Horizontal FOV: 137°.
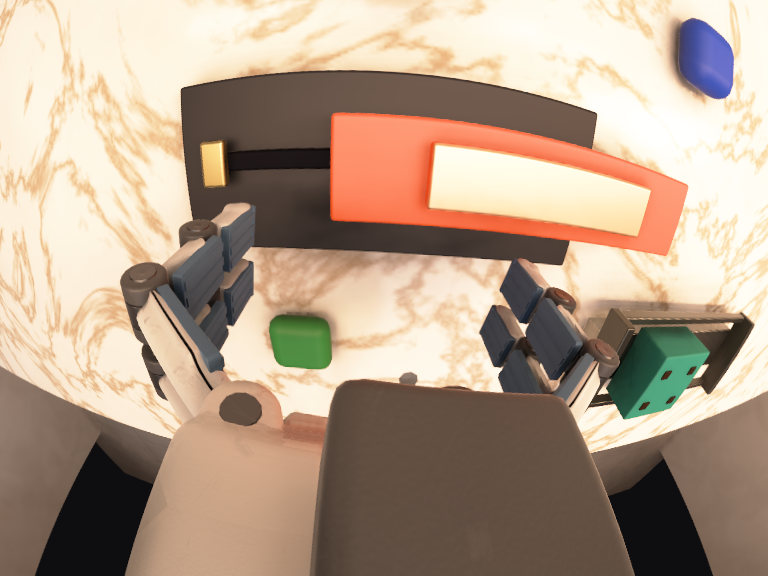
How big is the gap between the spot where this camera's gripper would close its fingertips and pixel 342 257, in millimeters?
79

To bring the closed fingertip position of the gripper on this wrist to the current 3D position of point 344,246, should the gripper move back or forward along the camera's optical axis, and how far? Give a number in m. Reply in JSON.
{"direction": "forward", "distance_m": 0.049}

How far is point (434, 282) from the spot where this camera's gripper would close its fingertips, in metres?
0.091

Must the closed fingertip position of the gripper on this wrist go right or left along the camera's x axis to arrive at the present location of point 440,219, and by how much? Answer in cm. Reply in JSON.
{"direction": "right", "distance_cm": 2.8}

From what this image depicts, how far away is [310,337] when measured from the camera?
0.763ft

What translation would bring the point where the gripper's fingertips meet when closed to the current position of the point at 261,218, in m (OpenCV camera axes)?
(-0.075, -0.038, 0.039)

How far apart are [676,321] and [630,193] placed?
183 mm

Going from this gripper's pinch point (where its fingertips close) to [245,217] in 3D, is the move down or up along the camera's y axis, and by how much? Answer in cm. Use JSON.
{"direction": "up", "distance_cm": 2.2}

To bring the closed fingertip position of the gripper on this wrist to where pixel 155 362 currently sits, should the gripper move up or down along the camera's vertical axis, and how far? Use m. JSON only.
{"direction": "down", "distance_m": 0.030}

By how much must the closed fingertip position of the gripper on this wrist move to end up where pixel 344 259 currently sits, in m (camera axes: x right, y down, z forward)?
(-0.026, -0.014, 0.074)

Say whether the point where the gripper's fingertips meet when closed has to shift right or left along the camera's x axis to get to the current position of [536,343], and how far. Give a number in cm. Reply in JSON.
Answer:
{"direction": "right", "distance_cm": 6.2}

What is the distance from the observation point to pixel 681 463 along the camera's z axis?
201.2cm

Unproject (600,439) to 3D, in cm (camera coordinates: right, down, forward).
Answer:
(32.8, 23.0, 37.1)

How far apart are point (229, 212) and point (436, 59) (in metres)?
0.145

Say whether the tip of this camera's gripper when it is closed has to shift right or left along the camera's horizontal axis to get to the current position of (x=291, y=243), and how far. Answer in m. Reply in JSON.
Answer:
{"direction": "left", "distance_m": 0.057}

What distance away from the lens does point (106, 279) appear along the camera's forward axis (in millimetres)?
232

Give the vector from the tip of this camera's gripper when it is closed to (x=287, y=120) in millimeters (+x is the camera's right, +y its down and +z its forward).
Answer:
(-52, -88, 8)

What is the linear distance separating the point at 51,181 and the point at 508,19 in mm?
402

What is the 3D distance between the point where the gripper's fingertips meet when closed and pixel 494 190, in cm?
6.5

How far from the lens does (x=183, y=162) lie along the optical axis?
18.3 cm
